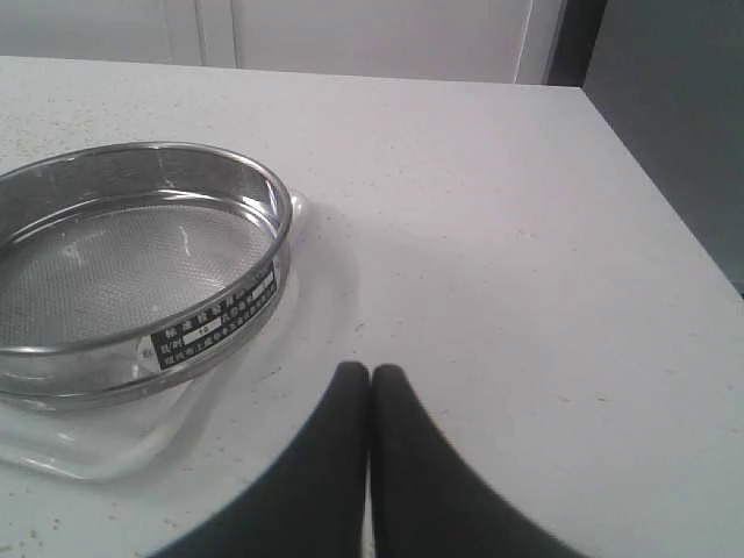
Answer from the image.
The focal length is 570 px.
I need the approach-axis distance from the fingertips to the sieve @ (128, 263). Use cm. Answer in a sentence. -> The gripper's remaining advance to be level with the sieve @ (128, 263) is 25.9 cm.
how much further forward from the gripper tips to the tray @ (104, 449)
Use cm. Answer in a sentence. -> Depth-wise, along the approach, the tray @ (104, 449) lies in front of the fingers by 12.8 cm.
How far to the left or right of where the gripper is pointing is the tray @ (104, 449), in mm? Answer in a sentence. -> In the left-right direction, the tray @ (104, 449) is displaced from the claw by 126 mm left.
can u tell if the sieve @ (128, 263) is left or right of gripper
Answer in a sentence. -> Relative to the end effector, the sieve @ (128, 263) falls on the left.
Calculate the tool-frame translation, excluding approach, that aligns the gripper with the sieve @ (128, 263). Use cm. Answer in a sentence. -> Aligning the claw with the sieve @ (128, 263) in the gripper's frame takes 15.8 cm left and 6.8 cm down.
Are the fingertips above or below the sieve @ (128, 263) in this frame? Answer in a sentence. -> The fingertips appear below the sieve @ (128, 263) in the frame.
